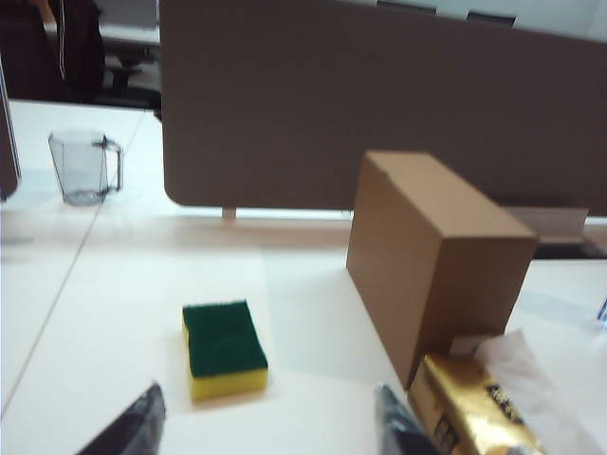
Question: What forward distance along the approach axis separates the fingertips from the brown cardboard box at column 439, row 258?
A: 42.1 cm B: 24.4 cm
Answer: B

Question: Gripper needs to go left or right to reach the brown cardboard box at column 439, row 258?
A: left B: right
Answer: B

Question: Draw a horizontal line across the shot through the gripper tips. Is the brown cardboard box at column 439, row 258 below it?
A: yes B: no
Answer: B

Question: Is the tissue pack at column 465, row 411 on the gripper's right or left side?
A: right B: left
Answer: A

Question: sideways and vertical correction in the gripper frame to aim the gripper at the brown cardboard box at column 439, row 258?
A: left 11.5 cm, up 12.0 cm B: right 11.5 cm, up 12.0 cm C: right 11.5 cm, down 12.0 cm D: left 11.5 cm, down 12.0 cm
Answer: C

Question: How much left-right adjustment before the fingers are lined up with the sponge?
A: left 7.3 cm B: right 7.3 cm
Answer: A

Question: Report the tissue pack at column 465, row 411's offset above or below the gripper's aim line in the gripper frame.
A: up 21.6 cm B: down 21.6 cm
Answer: B

